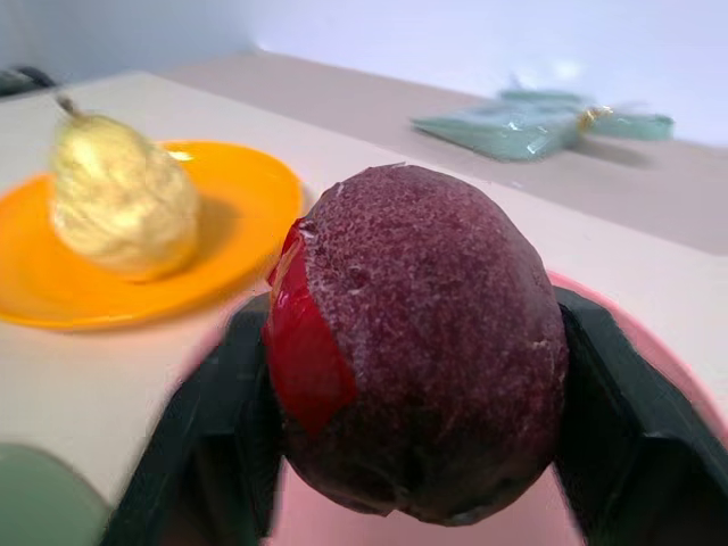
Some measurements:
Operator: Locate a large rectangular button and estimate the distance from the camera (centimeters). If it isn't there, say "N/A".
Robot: N/A
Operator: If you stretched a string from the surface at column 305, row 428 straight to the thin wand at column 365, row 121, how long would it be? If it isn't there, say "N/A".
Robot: N/A
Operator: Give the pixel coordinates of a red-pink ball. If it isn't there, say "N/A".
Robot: column 422, row 364
